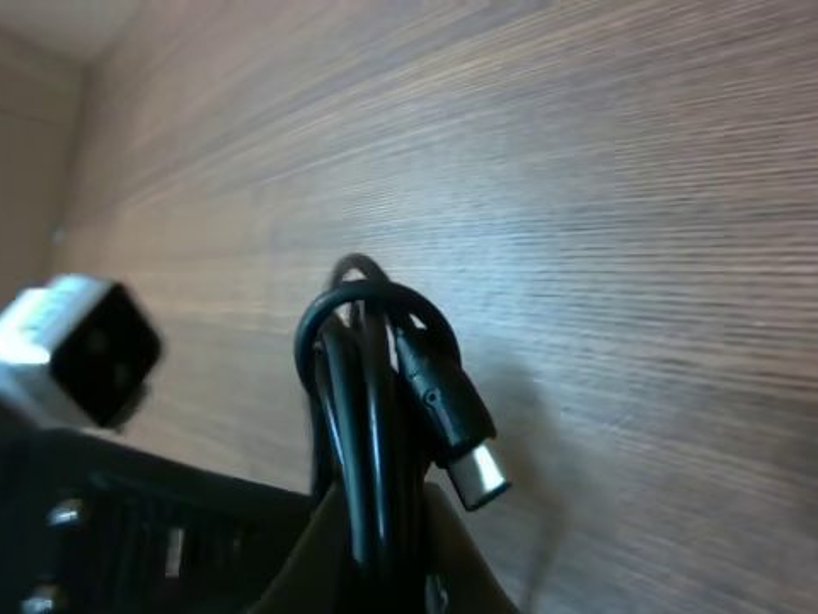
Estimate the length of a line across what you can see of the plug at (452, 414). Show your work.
True size ~ 1.1 cm
Edges: (425, 424), (483, 403)
Apparent size = sqrt((483 - 425)**2 + (424 - 403)**2) = 62 px
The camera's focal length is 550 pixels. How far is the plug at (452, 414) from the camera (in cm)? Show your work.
Depth = focal length * true size / apparent size = 550 * 1.1 / 62 = 9.8 cm
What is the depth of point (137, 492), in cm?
14.1
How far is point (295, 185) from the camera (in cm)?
36.1
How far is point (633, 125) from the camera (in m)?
0.202
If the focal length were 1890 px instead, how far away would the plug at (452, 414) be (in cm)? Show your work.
Depth = focal length * true size / apparent size = 1890 * 1.1 / 62 = 33.5 cm
